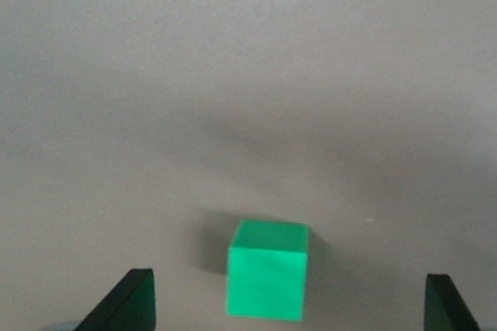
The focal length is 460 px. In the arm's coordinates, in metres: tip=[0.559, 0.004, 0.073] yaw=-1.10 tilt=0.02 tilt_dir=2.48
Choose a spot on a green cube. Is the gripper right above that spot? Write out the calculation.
Green cube: pixel (269, 250)
Going straight down, the gripper lands at: (297, 264)
Error right in the picture ≈ -0.012 m
Error up in the picture ≈ 0.006 m
Picture right, in the arm's axes = (cos(yaw), sin(yaw)) = (cos(-1.10), sin(-1.10)) = (0.454, -0.891)
Picture up, in the arm's axes = (-sin(yaw), cos(yaw)) = (0.891, 0.454)
Move = error right × picture right + error up × picture up = -0.012 × (0.454, -0.891) + 0.006 × (0.891, 0.454) = (0.000, 0.013) m
Target = tip + move = (0.559, 0.004) + (0.000, 0.013) = (0.559, 0.017) m
Distance to move = √(0.000² + 0.013²) = 0.013 m
Lined up (within 0.02 m)? 0.013 < 0.02, so yes
